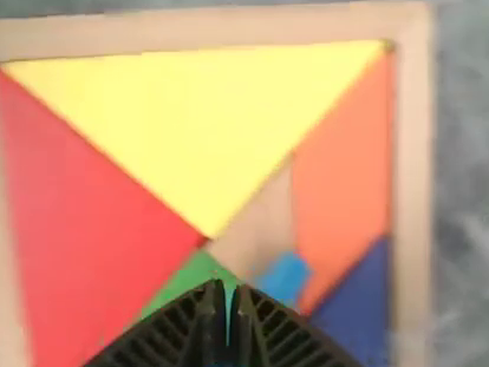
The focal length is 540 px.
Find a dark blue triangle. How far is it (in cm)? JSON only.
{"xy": [356, 308], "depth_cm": 16.0}
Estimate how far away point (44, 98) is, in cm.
14.0
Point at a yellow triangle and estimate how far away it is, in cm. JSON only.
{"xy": [197, 120], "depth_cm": 14.5}
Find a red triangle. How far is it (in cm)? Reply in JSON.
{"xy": [79, 237], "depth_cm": 14.7}
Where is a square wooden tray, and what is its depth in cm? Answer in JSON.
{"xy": [411, 166], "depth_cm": 15.3}
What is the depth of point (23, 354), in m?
0.15
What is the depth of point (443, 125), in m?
0.16
